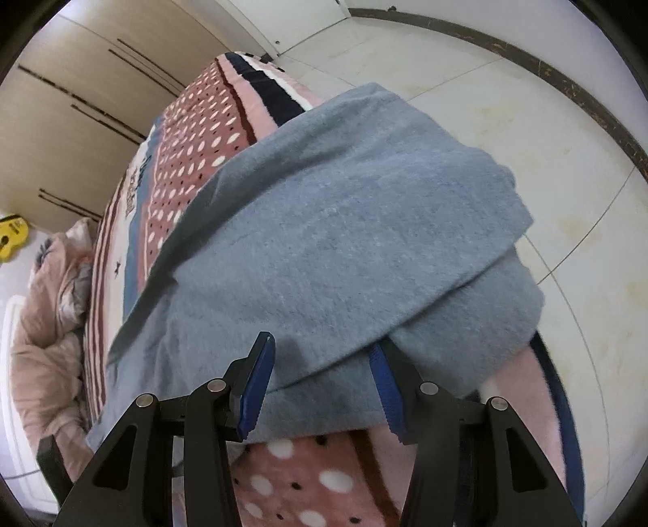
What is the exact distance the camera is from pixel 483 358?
9.5 centimetres

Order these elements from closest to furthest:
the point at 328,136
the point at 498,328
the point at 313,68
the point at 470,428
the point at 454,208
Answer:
the point at 470,428 → the point at 498,328 → the point at 454,208 → the point at 328,136 → the point at 313,68

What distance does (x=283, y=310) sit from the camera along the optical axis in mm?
140

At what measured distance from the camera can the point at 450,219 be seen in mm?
115

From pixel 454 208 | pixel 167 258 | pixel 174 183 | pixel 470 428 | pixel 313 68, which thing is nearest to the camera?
pixel 470 428

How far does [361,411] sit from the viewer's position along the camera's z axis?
0.111 metres

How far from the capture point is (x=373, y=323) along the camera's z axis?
0.378 feet

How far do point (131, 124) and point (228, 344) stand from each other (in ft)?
6.031

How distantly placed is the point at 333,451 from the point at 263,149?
0.664ft

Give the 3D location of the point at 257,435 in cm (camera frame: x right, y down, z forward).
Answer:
(-3.8, 10.1, 13.2)

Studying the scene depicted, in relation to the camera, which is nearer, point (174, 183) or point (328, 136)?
point (328, 136)

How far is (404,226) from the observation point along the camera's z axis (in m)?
0.124

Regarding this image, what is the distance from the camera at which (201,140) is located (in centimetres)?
33.0

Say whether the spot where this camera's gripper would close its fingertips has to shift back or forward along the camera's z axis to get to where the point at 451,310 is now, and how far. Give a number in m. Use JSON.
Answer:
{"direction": "back", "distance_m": 0.023}

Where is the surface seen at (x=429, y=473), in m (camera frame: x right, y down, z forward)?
(0.027, 0.048, 0.042)

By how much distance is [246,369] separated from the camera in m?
0.087

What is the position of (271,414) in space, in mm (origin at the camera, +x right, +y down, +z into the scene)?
(-27, 82, 130)

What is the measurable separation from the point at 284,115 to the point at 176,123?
45.3cm

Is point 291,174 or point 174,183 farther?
point 174,183

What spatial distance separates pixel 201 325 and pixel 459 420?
0.187 m

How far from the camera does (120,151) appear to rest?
1.170m

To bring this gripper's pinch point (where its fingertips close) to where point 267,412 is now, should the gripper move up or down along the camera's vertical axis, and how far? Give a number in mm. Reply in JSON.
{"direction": "down", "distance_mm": 44}

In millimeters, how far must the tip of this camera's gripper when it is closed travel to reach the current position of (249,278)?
63

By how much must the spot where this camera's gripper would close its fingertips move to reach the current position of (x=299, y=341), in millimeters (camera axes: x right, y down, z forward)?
(-11, -1, 2)

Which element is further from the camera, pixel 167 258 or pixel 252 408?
pixel 167 258

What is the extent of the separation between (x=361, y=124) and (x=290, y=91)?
18.5cm

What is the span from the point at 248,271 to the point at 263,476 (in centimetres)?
14.4
